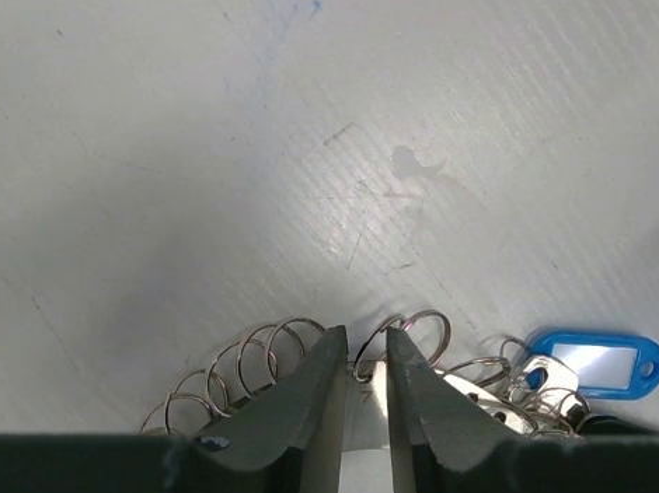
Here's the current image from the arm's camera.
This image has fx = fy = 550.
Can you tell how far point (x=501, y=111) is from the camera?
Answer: around 6.6 inches
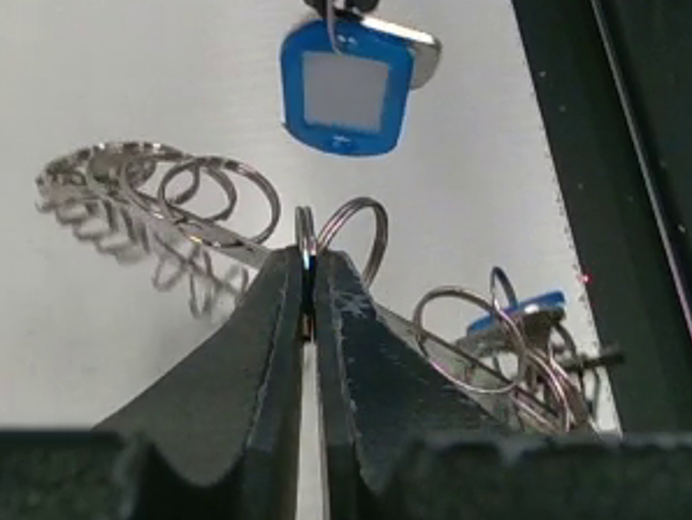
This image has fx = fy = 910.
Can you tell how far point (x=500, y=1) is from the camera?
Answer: around 14.1 inches
